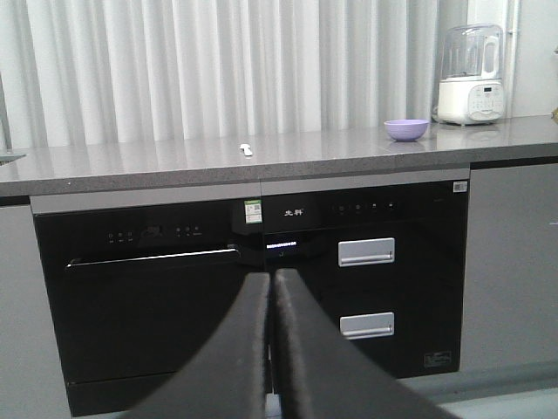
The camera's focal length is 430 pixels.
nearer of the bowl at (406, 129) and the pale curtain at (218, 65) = The bowl
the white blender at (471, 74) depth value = 1.6 metres
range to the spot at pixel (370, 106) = 1.8 metres
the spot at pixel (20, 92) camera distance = 1.6 metres
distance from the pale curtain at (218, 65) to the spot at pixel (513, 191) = 1.1 metres
